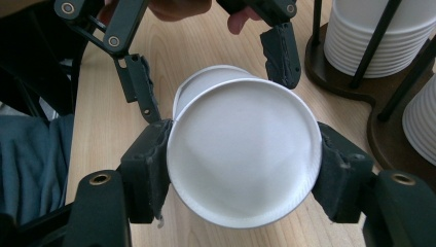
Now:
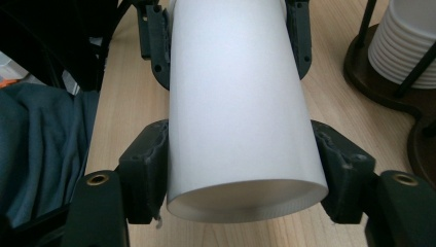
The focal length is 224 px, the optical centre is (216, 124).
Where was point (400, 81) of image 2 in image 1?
[353, 73]
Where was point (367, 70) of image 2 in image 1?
[325, 66]
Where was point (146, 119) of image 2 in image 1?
[123, 138]
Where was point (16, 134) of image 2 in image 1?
out of view
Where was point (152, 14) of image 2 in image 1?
moved
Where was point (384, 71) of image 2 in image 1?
[339, 65]
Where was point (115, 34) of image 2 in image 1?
[84, 59]
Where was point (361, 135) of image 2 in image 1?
hidden
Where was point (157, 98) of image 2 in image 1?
[132, 115]
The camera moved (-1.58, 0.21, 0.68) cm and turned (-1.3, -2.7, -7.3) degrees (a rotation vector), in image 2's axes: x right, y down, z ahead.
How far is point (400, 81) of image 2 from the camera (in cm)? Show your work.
Match in image 1: (353, 73)
Lens distortion: small
Corrected for the turn = (353, 73) rotated by (1.3, 2.7, 7.3) degrees = (375, 85)
Parallax in x = 375 - 400 = -25 px
Pixels from centre = 375 - 216 = 159 px
Depth = (focal length * move right - pixels from centre * move ahead) / parallax = (224 * (-1.58) - 159 * 0.68) / (-25) = (-353.92 - 108.12) / (-25) = -462.04 / (-25) = 18.5 cm
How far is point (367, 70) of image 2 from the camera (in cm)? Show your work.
Match in image 1: (325, 66)
Lens distortion: small
Corrected for the turn = (325, 66) rotated by (1.3, 2.7, 7.3) degrees = (346, 74)
Parallax in x = 346 - 367 = -21 px
Pixels from centre = 346 - 216 = 130 px
Depth = (focal length * move right - pixels from centre * move ahead) / parallax = (224 * (-1.58) - 130 * 0.68) / (-21) = (-353.92 - 88.4) / (-21) = -442.32 / (-21) = 21.1 cm
